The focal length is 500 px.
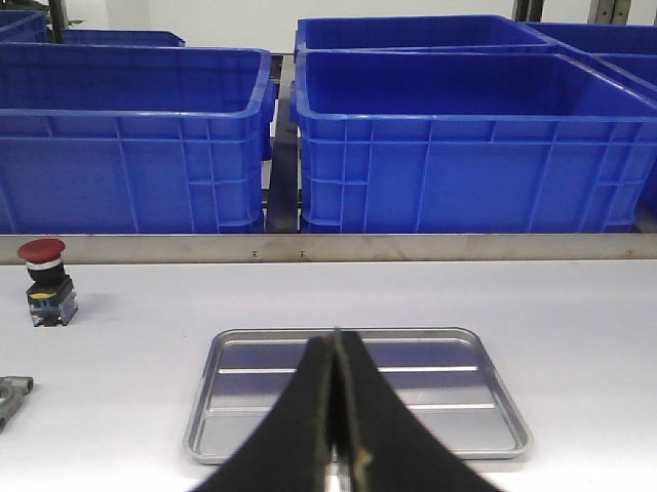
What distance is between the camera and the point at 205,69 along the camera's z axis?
75.1 cm

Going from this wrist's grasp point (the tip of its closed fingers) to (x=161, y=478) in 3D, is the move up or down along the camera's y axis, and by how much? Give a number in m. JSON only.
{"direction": "down", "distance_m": 0.124}

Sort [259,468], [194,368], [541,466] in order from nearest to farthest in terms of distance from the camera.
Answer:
[259,468]
[541,466]
[194,368]

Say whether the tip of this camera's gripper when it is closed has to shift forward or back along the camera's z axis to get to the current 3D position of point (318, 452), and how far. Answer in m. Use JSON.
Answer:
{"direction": "back", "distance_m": 0.047}

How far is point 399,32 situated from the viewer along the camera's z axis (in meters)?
0.941

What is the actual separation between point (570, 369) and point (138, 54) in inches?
26.98

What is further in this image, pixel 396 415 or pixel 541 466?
pixel 541 466

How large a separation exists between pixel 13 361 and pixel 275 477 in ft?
1.484

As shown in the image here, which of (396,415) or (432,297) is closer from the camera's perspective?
(396,415)

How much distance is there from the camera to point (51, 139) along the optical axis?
0.521 metres

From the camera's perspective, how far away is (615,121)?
0.519m

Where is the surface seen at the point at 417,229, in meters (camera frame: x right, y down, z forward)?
(0.098, -0.007, 0.584)

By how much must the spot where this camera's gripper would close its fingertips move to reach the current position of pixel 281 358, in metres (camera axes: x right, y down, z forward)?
(-0.044, 0.073, 0.312)

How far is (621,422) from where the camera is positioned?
1.219 feet

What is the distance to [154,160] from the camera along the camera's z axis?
1.756ft

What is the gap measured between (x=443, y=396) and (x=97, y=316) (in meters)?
0.333

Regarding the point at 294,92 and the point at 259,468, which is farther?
the point at 294,92

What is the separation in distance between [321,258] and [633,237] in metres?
0.360

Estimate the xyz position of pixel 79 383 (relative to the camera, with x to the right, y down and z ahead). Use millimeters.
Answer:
(-201, 118, 402)

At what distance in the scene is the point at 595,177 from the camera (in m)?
0.555

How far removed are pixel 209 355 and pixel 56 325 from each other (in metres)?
0.162

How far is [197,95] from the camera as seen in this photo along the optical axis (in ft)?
2.536

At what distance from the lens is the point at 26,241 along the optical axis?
578mm

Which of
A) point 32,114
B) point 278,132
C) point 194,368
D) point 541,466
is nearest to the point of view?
point 541,466

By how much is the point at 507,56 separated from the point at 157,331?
608mm

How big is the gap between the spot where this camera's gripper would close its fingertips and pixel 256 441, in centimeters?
4.5

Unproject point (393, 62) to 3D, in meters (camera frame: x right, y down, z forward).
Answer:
(0.089, -0.254, 0.739)
